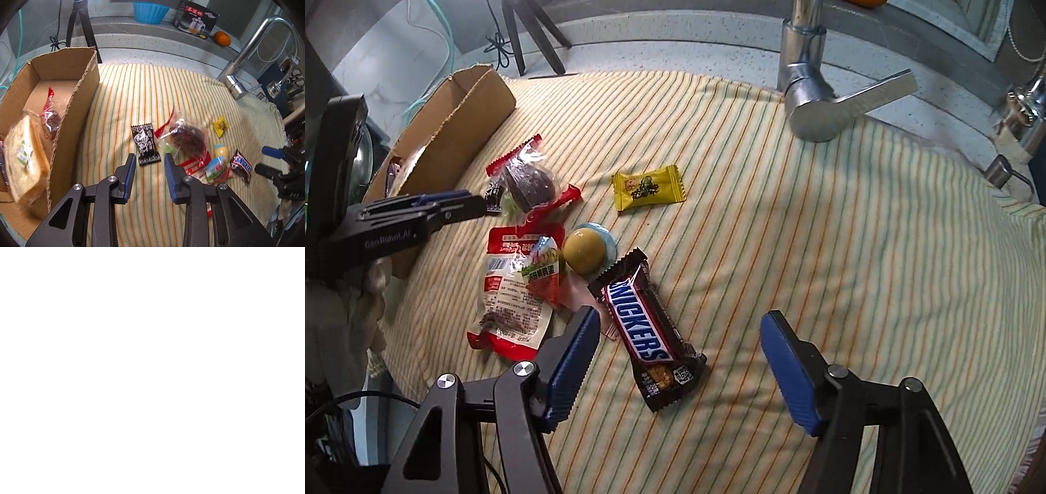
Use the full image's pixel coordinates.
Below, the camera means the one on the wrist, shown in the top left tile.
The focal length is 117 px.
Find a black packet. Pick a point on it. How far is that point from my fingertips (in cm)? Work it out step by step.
Where the fingertips would meet: pixel (150, 156), depth ≈ 13.1 cm
Black packet: pixel (146, 144), depth ≈ 14.3 cm
Forward = object depth - fingertip depth = 14.3 - 13.1 = 1.2 cm
Right of the fingertips ≈ -0.5 cm
Down from the fingertips ≈ -1.3 cm
Straight-line distance = sqrt(forward^2 + right^2 + down^2) = sqrt(1.2^2 + (-0.5)^2 + (-1.3)^2) = 1.8 cm
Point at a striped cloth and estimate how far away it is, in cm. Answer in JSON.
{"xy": [133, 95], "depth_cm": 18.1}
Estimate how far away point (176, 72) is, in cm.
23.6
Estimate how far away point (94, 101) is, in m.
0.16
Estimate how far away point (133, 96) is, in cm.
18.0
